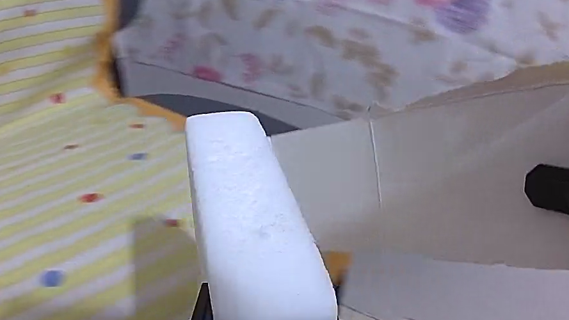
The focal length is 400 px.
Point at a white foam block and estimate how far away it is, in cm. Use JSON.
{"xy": [271, 289], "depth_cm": 8.9}
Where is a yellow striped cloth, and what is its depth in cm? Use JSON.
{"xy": [0, 252], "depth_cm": 23.4}
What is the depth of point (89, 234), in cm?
26.9
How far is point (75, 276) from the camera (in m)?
0.231
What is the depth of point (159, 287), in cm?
23.6
